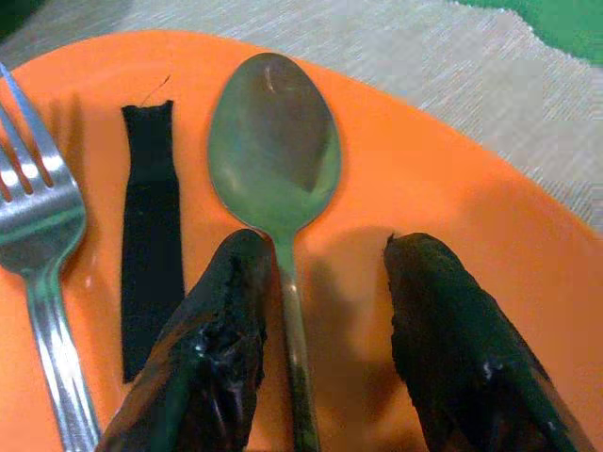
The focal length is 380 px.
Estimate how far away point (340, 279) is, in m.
0.10
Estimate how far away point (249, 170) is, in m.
0.12
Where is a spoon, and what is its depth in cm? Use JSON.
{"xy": [272, 159], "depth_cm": 11.5}
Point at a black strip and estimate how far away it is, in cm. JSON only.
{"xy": [150, 236], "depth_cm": 10.6}
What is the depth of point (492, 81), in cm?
14.2
